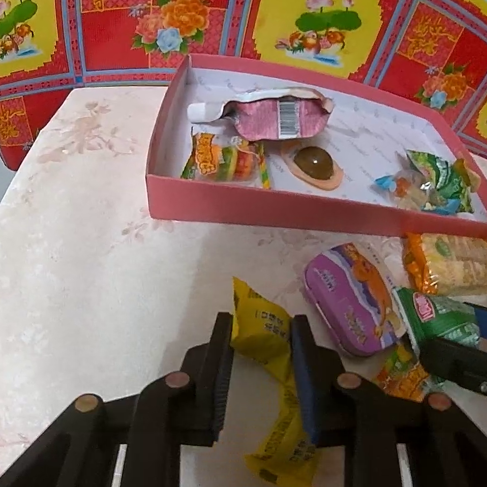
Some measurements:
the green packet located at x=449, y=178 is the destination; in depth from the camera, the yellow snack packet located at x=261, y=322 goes farther
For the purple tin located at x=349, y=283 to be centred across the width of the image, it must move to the left.
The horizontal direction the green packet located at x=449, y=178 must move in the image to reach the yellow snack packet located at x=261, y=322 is left.
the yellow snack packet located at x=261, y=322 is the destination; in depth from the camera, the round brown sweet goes closer
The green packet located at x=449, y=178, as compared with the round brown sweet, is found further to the right in the image.
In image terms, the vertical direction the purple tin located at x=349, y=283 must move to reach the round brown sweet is up.
